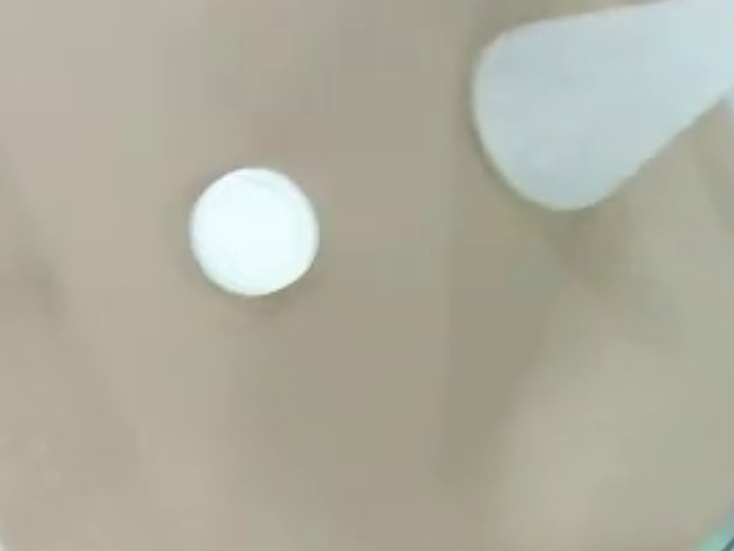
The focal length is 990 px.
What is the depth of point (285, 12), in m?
0.43
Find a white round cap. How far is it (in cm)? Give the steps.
Position in the image: (255, 225)
Opposite edges: (255, 167), (255, 295)
Apparent size = 295 - 167 = 128 px
Actual size: about 5.5 cm
Distance from the camera = focal length * actual size / apparent size = 990 * 5.5 / 128 = 42.5 cm
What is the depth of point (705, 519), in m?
0.58
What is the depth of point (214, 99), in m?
0.40
